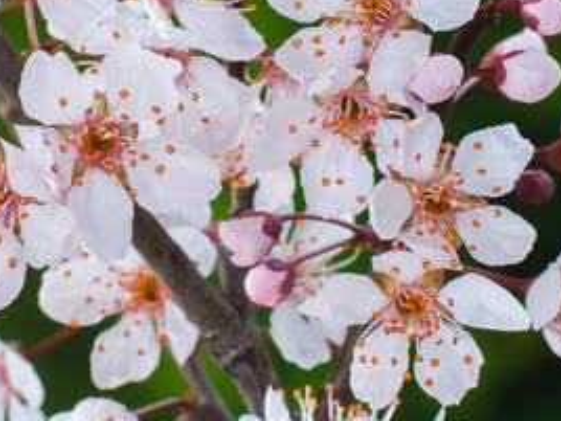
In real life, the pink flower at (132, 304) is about 2.3cm long.
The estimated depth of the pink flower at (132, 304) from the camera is 24.4cm.
